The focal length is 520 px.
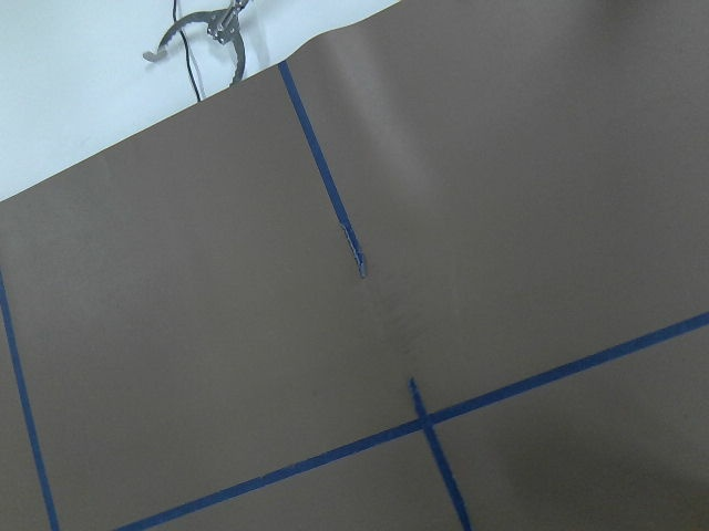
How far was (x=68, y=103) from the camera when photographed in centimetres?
53.0

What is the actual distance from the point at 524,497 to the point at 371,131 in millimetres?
337

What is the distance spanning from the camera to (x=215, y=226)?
48.7 cm

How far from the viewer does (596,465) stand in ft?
1.361

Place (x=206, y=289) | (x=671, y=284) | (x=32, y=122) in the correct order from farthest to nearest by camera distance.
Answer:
1. (x=32, y=122)
2. (x=206, y=289)
3. (x=671, y=284)

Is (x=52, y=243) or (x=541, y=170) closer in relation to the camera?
(x=541, y=170)

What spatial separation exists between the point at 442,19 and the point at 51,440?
0.535 m

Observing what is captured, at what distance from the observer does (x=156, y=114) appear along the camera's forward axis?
1.685 ft

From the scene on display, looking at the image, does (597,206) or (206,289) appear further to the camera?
(206,289)

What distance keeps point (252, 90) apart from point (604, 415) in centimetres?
42.0

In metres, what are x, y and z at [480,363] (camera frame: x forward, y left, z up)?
(0.437, -0.105, -0.074)

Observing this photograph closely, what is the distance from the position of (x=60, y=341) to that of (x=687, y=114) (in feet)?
1.954

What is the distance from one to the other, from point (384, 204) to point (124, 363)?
284 mm

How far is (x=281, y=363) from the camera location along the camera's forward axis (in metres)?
0.464

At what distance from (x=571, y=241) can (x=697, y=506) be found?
0.740ft

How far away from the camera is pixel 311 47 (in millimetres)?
487

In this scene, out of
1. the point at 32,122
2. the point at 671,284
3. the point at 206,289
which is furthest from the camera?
the point at 32,122

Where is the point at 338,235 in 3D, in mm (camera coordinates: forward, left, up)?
(467, 15, 36)

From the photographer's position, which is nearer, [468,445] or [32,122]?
[468,445]

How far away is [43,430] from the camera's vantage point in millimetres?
496

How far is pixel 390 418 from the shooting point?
44.4 centimetres

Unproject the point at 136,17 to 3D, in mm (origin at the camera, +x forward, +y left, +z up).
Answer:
(527, 221, 262)

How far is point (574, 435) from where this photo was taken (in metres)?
0.419
